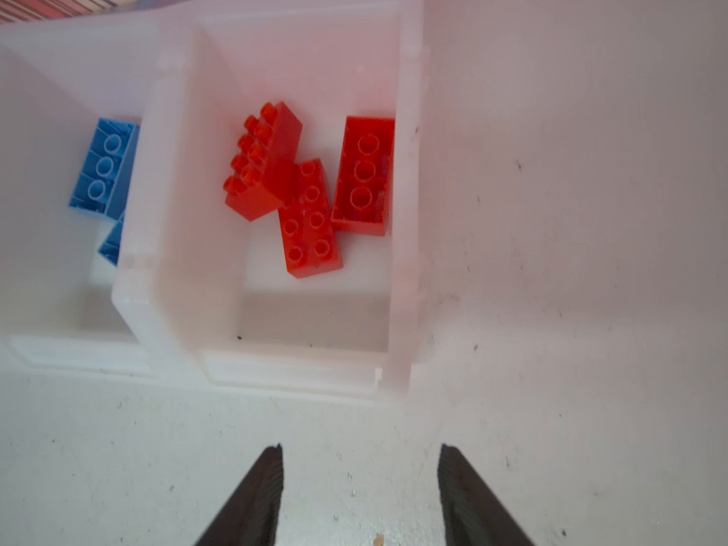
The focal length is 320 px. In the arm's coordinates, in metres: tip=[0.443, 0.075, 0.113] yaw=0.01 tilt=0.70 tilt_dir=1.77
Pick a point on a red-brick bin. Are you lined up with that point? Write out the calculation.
Red-brick bin: at (404, 207)
Going straight down, the gripper lands at: (379, 409)
Error right in the picture ≈ 0.018 m
Error up in the picture ≈ 0.084 m
Picture right, in the arm's axes = (cos(yaw), sin(yaw)) = (cos(0.01), sin(0.01)) = (1.000, 0.010)
Picture up, in the arm's axes = (-sin(yaw), cos(yaw)) = (-0.010, 1.000)
Move = error right * picture right + error up * picture up = 0.018 * (1.000, 0.010) + 0.084 * (-0.010, 1.000) = (0.017, 0.084) m
New position = tip + move = (0.443, 0.075) + (0.017, 0.084) = (0.460, 0.159) m
Distance to move = sqrt(0.017^2 + 0.084^2) = 0.086 m
Lined up (within 0.02 m)? 0.086 >= 0.02, so no
